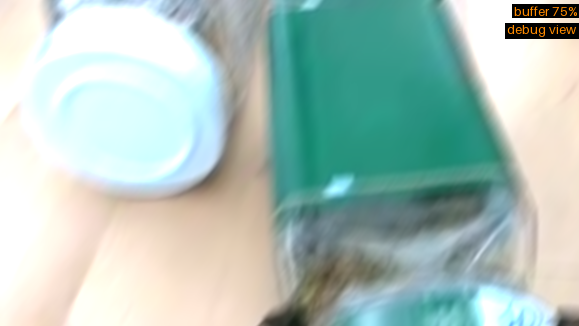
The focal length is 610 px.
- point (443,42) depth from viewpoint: 121 millimeters
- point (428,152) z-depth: 100 millimeters
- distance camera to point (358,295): 86 millimeters
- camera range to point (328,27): 127 millimeters
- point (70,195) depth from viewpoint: 170 millimeters
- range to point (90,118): 150 millimeters
